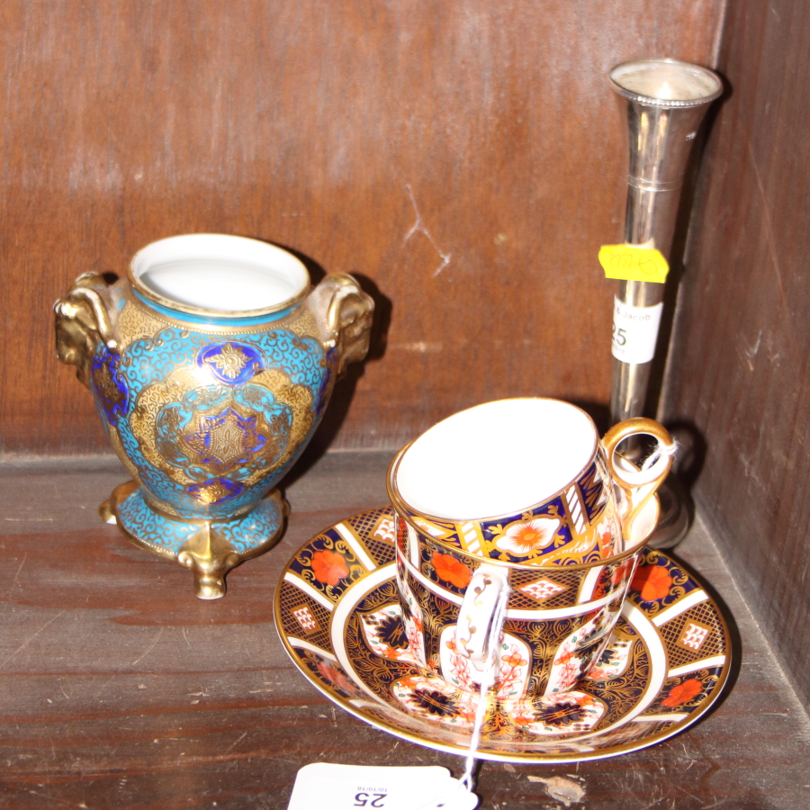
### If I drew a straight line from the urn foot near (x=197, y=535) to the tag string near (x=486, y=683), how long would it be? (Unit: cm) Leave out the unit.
13.2

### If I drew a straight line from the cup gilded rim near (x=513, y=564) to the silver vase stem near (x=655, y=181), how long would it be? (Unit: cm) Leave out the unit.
15.5

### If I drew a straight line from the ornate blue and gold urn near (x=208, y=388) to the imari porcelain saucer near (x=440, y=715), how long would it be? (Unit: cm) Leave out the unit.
12.7

